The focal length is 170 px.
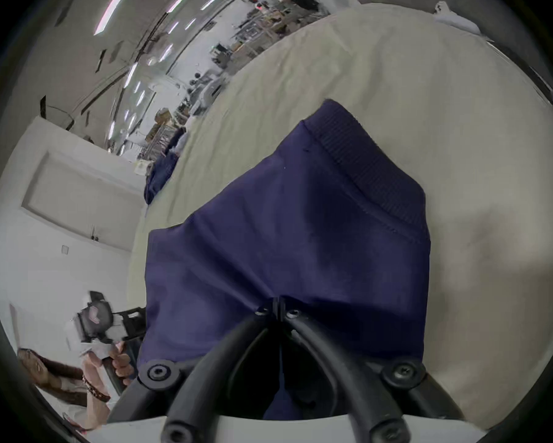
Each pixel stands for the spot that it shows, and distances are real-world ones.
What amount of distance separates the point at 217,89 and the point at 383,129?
2.674ft

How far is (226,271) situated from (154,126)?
236.29 inches

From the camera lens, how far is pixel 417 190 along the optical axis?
0.082 m

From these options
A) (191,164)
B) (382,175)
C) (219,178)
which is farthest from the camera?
(191,164)

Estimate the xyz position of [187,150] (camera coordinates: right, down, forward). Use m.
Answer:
(-0.310, -0.246, 0.524)

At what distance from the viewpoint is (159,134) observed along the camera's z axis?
11.609ft

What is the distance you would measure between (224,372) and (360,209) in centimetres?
10.5

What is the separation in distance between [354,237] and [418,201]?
0.151 feet

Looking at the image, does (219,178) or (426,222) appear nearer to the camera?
(426,222)

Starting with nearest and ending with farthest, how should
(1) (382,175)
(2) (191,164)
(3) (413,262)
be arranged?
(3) (413,262)
(1) (382,175)
(2) (191,164)

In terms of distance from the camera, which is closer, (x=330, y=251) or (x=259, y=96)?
(x=330, y=251)

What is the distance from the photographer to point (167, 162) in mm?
582

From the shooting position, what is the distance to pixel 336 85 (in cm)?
16.0

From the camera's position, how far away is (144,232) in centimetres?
66.6

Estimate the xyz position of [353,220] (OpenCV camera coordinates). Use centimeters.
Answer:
(4.4, -0.1, 9.5)

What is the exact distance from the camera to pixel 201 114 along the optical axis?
27.29 inches

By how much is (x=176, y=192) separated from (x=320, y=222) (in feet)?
1.435

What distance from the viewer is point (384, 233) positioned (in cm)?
8.5

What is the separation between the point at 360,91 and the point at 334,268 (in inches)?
6.89

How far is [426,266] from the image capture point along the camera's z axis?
69mm

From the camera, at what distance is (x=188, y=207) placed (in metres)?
0.313

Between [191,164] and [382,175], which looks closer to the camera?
[382,175]

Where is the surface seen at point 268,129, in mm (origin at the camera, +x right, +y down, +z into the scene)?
(-12, -124, 216)
